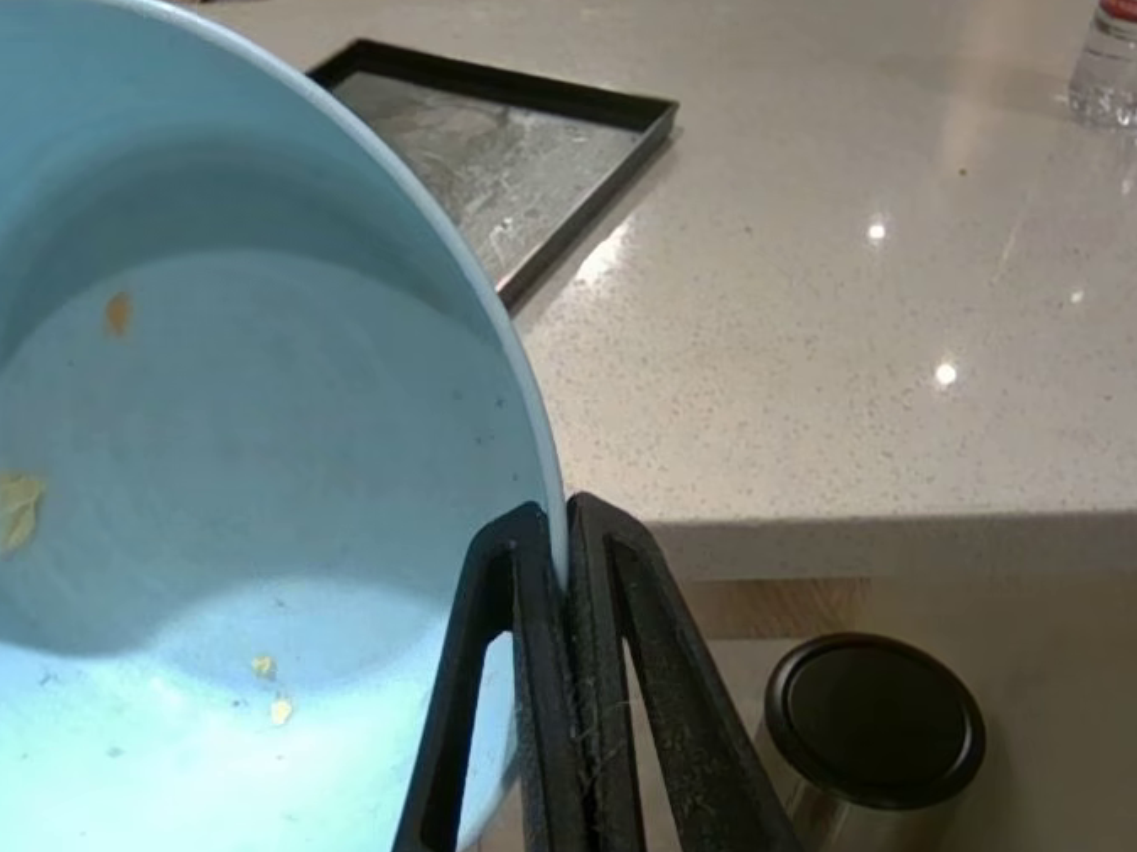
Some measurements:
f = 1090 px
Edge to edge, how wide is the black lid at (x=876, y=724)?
~201 millimetres

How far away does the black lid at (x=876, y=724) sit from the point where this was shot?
~1036 millimetres

